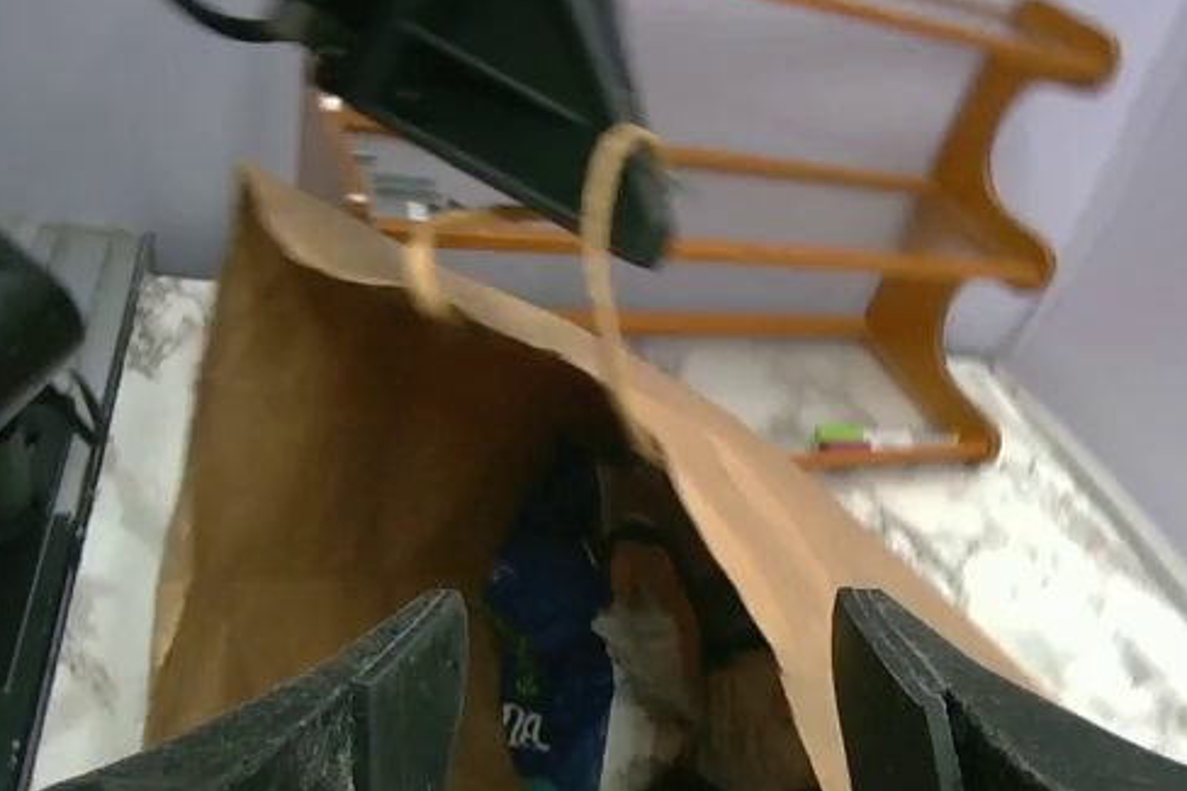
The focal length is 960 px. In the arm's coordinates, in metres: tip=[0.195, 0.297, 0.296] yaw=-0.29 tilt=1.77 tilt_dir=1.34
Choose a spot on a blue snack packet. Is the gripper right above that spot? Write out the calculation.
Blue snack packet: at (548, 677)
Spot straight below the gripper: below the picture
Error right in the picture ≈ 0.011 m
Error up in the picture ≈ 0.147 m
Picture right, in the arm's axes = (cos(yaw), sin(yaw)) = (cos(-0.29), sin(-0.29)) = (0.958, -0.286)
Picture up, in the arm's axes = (-sin(yaw), cos(yaw)) = (0.286, 0.958)
Move = error right * picture right + error up * picture up = 0.011 * (0.958, -0.286) + 0.147 * (0.286, 0.958) = (0.053, 0.138) m
Target = tip + move = (0.195, 0.297) + (0.053, 0.138) = (0.248, 0.435) m
Distance to move = sqrt(0.053^2 + 0.138^2) = 0.148 m
Lined up (within 0.02 m)? 0.148 >= 0.02, so no
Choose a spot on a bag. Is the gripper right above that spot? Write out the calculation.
Bag: at (351, 509)
Spot straight below the gripper: below the picture
Error right in the picture ≈ -0.073 m
Error up in the picture ≈ 0.157 m
Picture right, in the arm's axes = (cos(yaw), sin(yaw)) = (cos(-0.29), sin(-0.29)) = (0.958, -0.286)
Picture up, in the arm's axes = (-sin(yaw), cos(yaw)) = (0.286, 0.958)
Move = error right * picture right + error up * picture up = -0.073 * (0.958, -0.286) + 0.157 * (0.286, 0.958) = (-0.025, 0.171) m
Target = tip + move = (0.195, 0.297) + (-0.025, 0.171) = (0.170, 0.468) m
Distance to move = sqrt((-0.025)^2 + 0.171^2) = 0.173 m
Lined up (within 0.02 m)? 0.173 >= 0.02, so no
